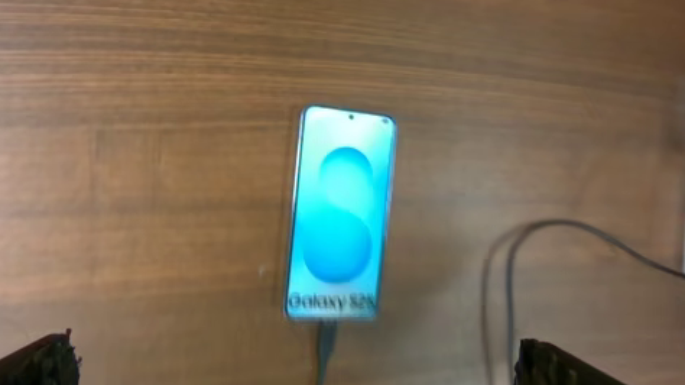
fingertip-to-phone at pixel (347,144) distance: 24.1 centimeters
